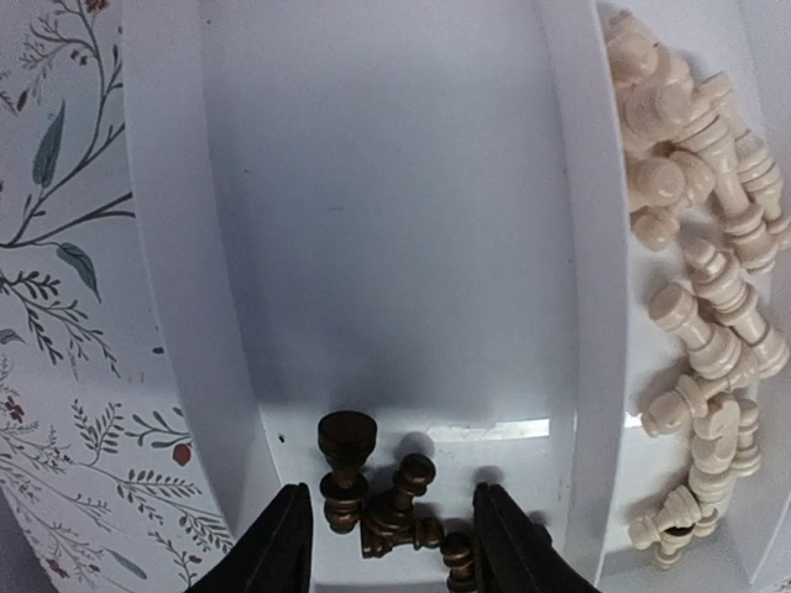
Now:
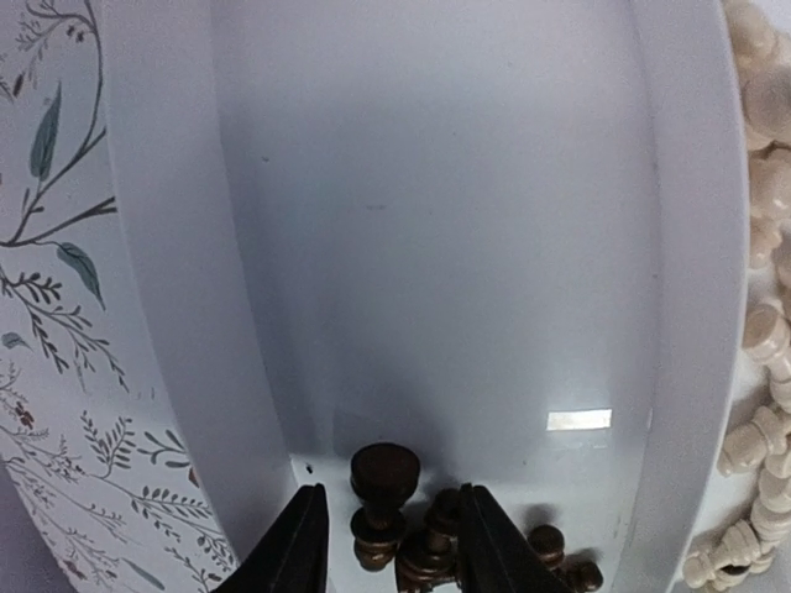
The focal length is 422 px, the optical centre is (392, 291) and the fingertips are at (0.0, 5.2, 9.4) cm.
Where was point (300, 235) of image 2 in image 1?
[275, 233]
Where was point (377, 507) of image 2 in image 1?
[343, 466]
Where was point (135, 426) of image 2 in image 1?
[124, 410]
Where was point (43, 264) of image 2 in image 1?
[42, 263]
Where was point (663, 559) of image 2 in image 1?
[602, 520]
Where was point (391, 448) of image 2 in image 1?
[352, 415]
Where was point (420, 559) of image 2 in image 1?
[386, 514]
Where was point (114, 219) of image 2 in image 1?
[114, 221]
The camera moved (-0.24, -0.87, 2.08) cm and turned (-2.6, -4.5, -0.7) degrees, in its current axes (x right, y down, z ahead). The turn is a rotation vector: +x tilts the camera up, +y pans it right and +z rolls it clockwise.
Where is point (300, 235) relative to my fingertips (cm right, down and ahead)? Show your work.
In image 1: (275, 233)
Lens distortion: small
With the camera's turn undone = (275, 233) rotated by (2.6, 4.5, 0.7) degrees = (310, 213)
Shift in y = 213 − 235 = -22 px
Pixels from centre = 213 − 291 = -78 px
Depth = (focal length × move down − pixels from centre × move ahead) ÷ shift = (422 × (-0.87) − (-78) × 2.08) ÷ (-22) = (-367.14 − (-162.24)) ÷ (-22) = -204.9 ÷ (-22) = 9.3 cm
Right of the camera = (x − centre x) × depth ÷ focal length = (300 − 392) × 9.3 ÷ 422 = -2.0 cm
Down from the camera = (y − centre y) × depth ÷ focal length = (235 − 291) × 9.3 ÷ 422 = -1.2 cm
From the fingertips = (right, down, depth) − fingertips = (-2.0, -1.2, 9.3) − (0.0, 5.2, 9.4) = (-2.0, -6.4, -0.1) cm
Between the fingers? no
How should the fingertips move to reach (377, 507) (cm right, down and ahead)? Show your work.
In image 1: (343, 466)
Lens distortion: too large to triangulate
Estimated depth ≈ 9.6 cm
Right of the camera ≈ -0.4 cm
Down from the camera ≈ 5.4 cm
From the fingertips = (right, down, depth) − fingertips = (-0.4, 5.4, 9.6) − (0.0, 5.2, 9.4) = (-0.4, 0.2, 0.2) cm
Between the fingers? yes
